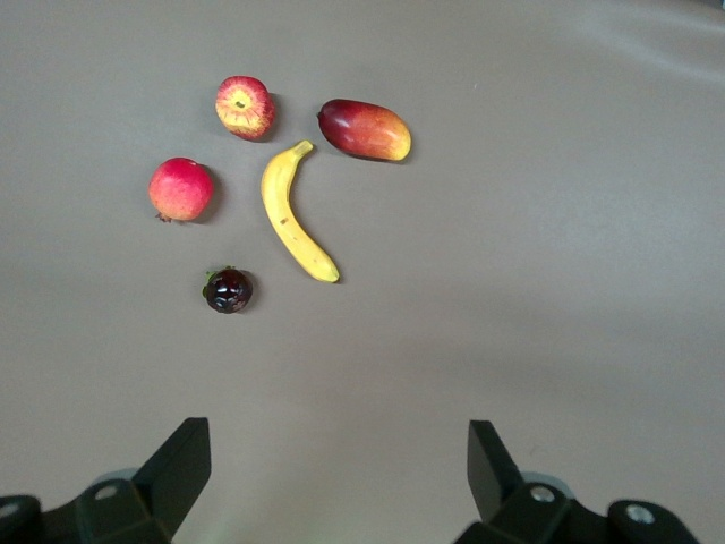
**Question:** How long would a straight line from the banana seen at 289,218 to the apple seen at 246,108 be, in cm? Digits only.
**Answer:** 14.2

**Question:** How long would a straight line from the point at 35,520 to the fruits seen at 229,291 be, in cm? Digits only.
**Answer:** 48.9

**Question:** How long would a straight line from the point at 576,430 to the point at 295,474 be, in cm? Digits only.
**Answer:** 42.3

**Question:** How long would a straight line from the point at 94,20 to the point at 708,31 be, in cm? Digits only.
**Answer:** 80.1

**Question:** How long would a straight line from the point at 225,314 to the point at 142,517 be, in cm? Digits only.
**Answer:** 55.6

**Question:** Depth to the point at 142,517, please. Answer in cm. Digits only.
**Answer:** 9.1

